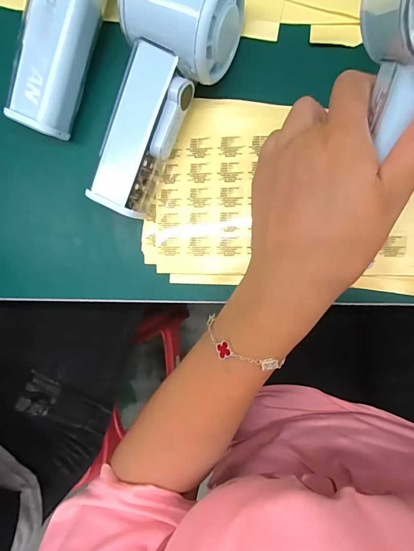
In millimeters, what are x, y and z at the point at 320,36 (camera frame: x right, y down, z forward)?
(76, -157, 240)

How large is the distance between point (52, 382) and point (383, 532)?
41.4 cm

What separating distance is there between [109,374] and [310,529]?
38.3cm

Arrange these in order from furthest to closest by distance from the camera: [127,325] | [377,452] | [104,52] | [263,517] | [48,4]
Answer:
[127,325] > [377,452] > [104,52] > [48,4] > [263,517]

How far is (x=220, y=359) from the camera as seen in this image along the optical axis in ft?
0.658

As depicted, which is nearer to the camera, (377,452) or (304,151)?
(304,151)

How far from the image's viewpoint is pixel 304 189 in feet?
0.559

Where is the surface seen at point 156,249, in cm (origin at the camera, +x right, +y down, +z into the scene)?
(-3.6, -1.8, 26.4)

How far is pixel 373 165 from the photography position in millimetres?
158

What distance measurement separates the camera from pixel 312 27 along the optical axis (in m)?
0.242

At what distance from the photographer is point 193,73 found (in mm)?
227

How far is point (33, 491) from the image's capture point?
16.89 inches

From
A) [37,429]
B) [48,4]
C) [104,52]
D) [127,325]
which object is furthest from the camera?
[127,325]

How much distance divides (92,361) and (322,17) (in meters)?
0.454

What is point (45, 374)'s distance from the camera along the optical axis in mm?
470

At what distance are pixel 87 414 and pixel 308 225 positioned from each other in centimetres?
44.5

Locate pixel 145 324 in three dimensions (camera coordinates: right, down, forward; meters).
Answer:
(-0.090, 0.075, 0.538)

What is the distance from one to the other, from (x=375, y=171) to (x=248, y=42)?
0.499ft

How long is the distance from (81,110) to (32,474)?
41.5 centimetres

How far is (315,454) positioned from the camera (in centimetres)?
31.2

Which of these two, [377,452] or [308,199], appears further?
[377,452]

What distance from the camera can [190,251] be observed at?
0.257m

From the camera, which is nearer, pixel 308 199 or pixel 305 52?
pixel 308 199
